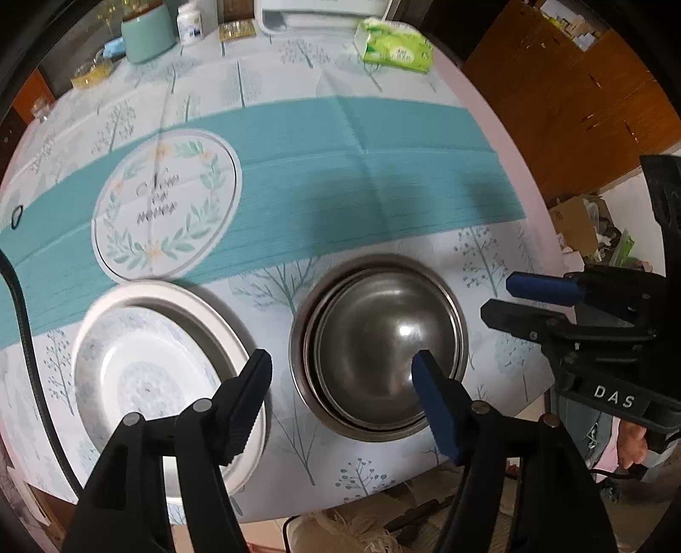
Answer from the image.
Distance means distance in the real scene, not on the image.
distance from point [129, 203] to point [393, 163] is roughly 31.9 cm
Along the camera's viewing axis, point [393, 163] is 28.6 cm out.
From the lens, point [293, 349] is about 17.3 cm away.
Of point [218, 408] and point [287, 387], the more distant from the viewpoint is point [287, 387].
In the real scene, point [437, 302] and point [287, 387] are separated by 14.7 cm, point to point.
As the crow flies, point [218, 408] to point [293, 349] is 9.9 cm.
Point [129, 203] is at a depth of 21.6 cm.
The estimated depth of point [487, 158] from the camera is 32.8 cm.
